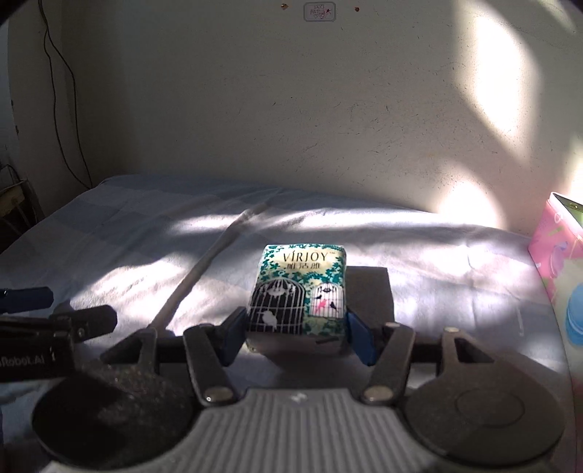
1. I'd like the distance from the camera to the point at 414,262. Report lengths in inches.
8.2 inches
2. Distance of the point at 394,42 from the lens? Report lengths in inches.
7.8 inches
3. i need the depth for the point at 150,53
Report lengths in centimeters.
27.6 centimeters
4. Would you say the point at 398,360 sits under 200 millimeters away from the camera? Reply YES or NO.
YES
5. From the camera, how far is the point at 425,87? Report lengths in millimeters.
215 millimeters
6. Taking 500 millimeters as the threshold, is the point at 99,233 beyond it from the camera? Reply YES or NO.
NO
